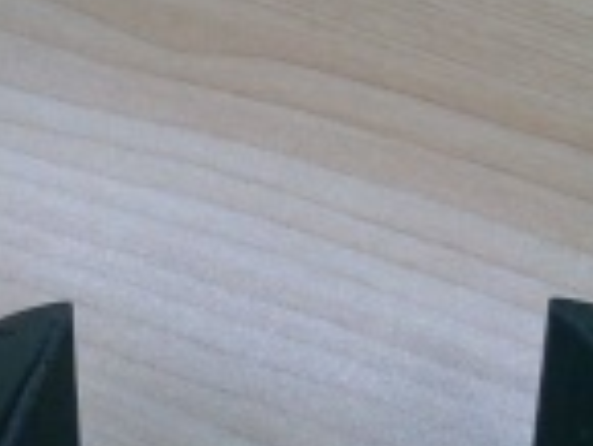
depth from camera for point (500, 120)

It's roughly 172 millimetres from the lens.

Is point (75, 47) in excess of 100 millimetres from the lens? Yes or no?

yes

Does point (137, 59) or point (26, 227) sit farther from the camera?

Point (137, 59) lies farther out.

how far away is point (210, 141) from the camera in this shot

Somewhere near 167 millimetres.

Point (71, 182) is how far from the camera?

Looks like 160 millimetres.

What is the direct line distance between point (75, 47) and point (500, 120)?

It comes to 85 millimetres.

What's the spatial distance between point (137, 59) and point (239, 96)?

Around 23 millimetres.

